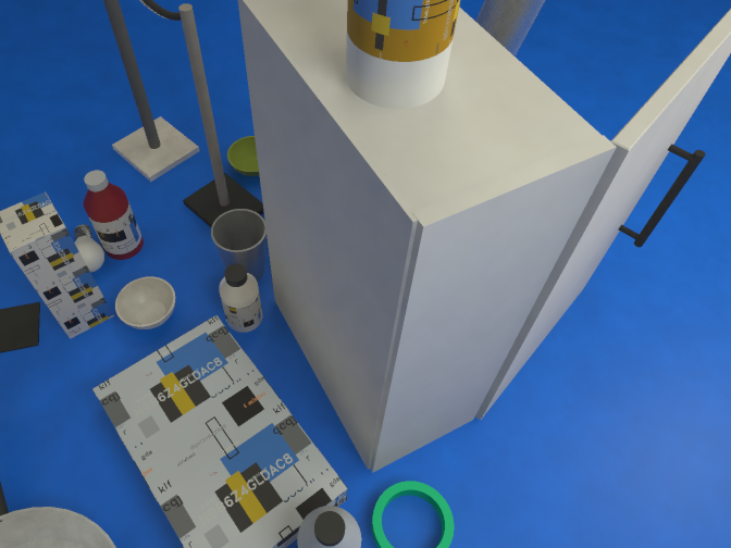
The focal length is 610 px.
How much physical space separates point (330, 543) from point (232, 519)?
0.17 metres

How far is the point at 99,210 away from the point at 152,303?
0.520ft

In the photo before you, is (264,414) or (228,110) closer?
(264,414)

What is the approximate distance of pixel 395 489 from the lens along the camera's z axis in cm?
76.2

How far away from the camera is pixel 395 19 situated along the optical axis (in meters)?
0.39

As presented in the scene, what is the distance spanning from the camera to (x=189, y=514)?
70.2 cm

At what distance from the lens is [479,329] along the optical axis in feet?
1.91

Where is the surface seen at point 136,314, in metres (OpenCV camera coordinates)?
(-0.345, 0.061, 0.905)

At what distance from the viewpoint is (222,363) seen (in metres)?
0.81

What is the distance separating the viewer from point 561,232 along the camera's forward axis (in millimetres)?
503

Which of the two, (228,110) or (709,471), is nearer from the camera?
(709,471)

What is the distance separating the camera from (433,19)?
39.6cm

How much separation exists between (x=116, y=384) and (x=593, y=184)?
2.059ft

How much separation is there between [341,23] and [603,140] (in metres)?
0.23

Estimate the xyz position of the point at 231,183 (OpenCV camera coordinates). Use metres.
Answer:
(-0.234, -0.158, 1.052)

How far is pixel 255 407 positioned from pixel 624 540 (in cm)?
48.3

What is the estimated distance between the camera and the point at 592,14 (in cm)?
142.2

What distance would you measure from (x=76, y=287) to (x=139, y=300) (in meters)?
0.12

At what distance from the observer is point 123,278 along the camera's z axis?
94.5 cm

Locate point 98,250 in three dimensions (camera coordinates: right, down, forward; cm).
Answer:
(-41.3, -3.6, 92.5)
